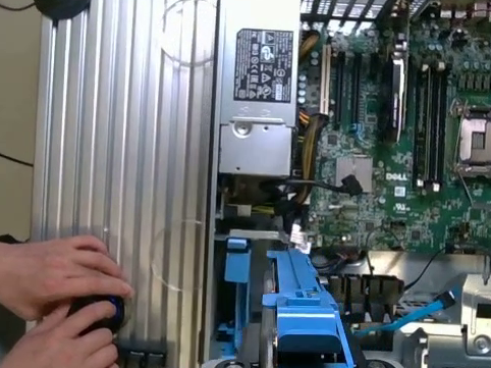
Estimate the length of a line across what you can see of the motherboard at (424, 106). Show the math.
Physical size ≈ 29.9 cm
Endpoints: (420, 252), (428, 15)
Apparent size = √((428 - 420)² + (252 - 15)²) = 237 px
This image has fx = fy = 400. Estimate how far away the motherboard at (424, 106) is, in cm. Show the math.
Depth = focal length × physical size / apparent size = 400 × 29.9 / 237 = 50.5 cm
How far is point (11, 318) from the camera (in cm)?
54.2
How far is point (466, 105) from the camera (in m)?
0.502
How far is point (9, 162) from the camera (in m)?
1.341
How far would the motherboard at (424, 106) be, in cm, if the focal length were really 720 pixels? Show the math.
Depth = focal length × physical size / apparent size = 720 × 29.9 / 237 = 90.8 cm
